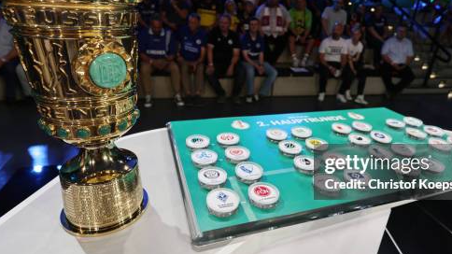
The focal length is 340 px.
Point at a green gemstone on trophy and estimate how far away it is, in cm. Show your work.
Position in the image: (107, 70)
Endpoints: (90, 77), (125, 64)
Size in the image = sqrt((125 - 90)^2 + (77 - 64)^2) = 37 px
True size: about 7.3 cm
Depth = focal length * true size / size in the image = 340 * 7.3 / 37 = 67.1 cm
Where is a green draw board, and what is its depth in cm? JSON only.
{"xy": [302, 183], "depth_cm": 88.4}
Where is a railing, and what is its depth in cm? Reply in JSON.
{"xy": [405, 14], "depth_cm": 436.8}
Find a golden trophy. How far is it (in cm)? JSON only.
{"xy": [82, 85], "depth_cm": 65.4}
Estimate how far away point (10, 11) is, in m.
0.62
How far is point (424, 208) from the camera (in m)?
1.56
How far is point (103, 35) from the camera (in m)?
0.65
